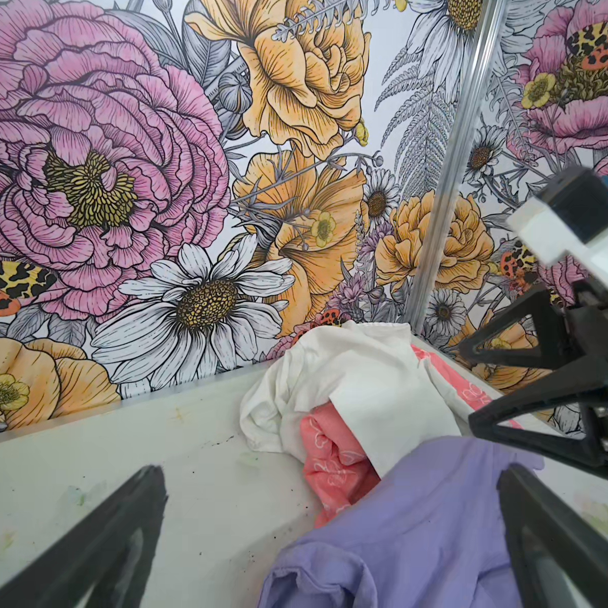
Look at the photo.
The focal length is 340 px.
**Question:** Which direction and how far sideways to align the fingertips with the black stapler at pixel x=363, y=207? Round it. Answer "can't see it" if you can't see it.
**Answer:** can't see it

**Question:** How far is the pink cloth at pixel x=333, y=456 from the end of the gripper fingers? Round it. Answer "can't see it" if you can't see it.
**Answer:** Distance is 0.37 m.

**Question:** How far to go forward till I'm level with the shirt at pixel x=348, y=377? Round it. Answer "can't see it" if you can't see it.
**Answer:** 0.27 m or so.

